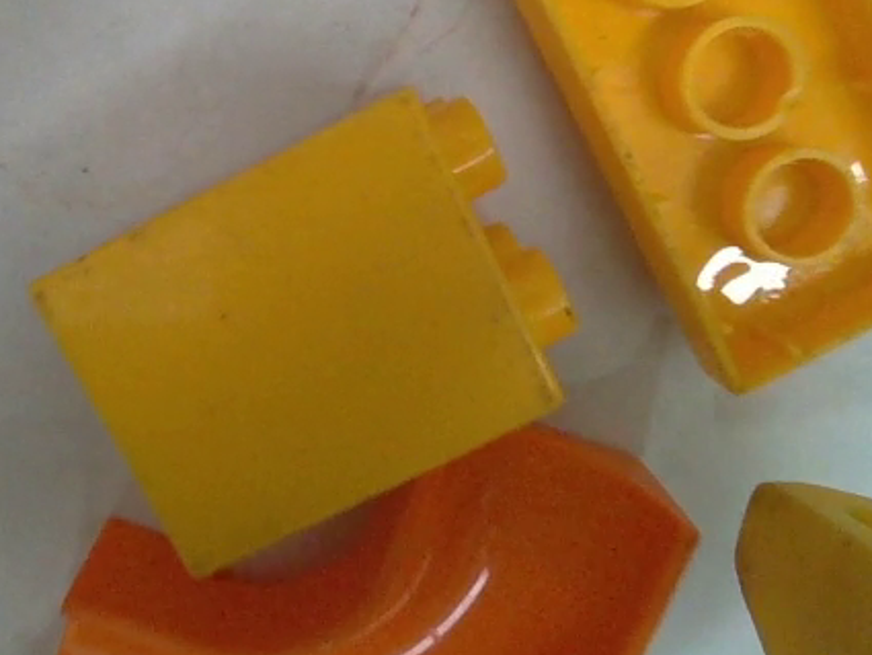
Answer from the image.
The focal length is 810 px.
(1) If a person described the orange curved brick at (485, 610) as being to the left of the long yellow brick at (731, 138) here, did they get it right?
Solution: yes
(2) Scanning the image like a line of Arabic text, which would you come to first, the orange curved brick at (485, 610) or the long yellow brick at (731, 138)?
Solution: the long yellow brick
